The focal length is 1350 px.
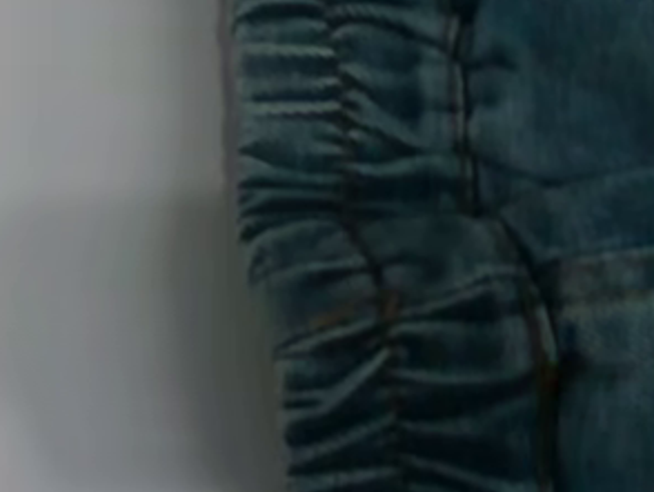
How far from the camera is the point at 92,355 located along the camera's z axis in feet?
0.784

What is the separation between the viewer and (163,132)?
259mm

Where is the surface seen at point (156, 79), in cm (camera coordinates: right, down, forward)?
(-3.3, -3.3, 26.3)

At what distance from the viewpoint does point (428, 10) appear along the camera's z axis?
0.268 metres

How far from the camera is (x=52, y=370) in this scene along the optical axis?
0.236 meters

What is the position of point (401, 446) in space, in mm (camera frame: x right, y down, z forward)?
(12, 34, 230)

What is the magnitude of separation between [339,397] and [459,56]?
75 mm

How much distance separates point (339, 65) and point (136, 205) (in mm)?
47

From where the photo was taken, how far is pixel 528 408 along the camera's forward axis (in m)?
0.231

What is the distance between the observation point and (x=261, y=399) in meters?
0.241

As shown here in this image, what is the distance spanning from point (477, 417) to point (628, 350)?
27mm

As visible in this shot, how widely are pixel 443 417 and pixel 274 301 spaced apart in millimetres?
35

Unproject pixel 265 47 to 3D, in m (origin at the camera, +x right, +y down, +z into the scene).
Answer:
(-0.012, -0.038, 0.258)

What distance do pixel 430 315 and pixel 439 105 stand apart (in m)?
0.047

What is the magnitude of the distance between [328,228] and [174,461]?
0.050 m

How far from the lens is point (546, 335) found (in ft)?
0.763

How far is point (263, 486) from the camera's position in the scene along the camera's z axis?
235 mm

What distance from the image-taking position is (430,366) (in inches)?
9.14
